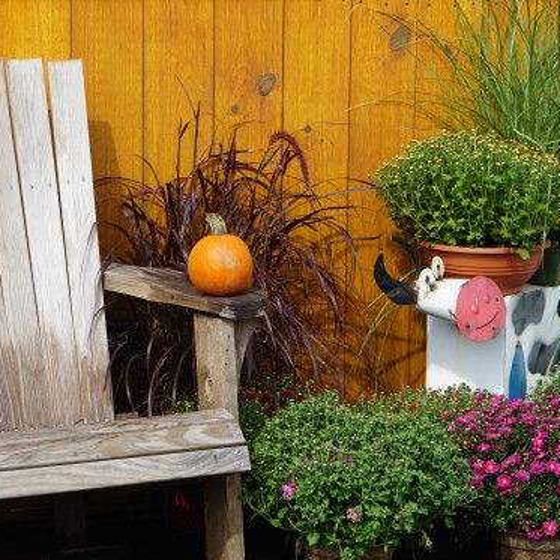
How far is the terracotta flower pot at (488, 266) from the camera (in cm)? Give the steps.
Endpoints: (418, 254), (542, 256)
Real size: about 32.6 cm
Size in the image = sqrt((542 - 418)^2 + (256 - 254)^2) = 124 px
Focal length: about 1310 px
Distance = focal length * real size / size in the image = 1310 * 32.6 / 124 = 344.4 cm
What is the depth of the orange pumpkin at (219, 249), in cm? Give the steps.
Endpoints: (217, 214), (217, 296)
Real size: about 18.1 cm
Size in the image = 296 - 214 = 82 px
Distance = focal length * real size / size in the image = 1310 * 18.1 / 82 = 289.2 cm
